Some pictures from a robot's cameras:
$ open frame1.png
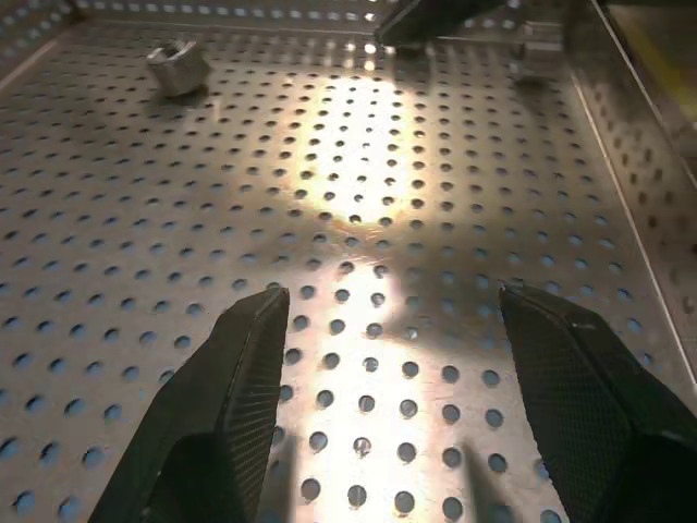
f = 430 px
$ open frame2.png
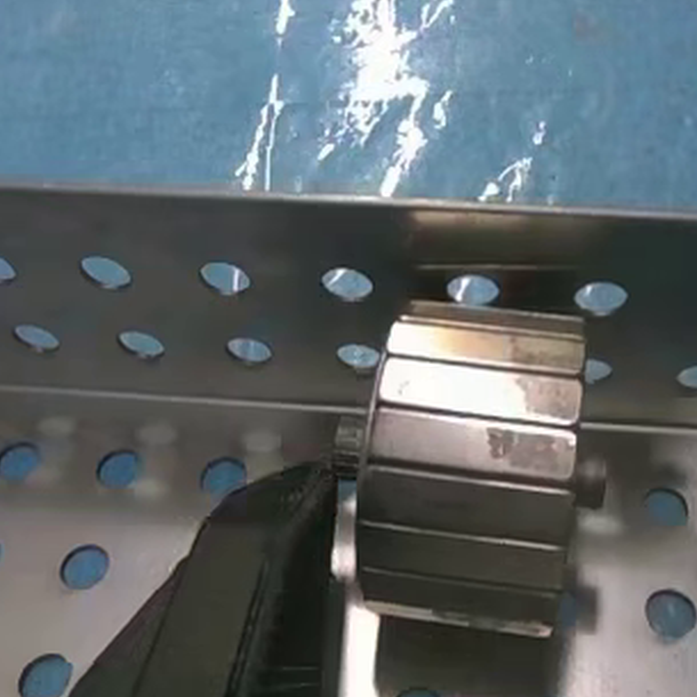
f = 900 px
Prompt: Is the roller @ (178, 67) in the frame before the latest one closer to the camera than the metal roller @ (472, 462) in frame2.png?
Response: no

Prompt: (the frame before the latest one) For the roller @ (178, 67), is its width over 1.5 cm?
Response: yes

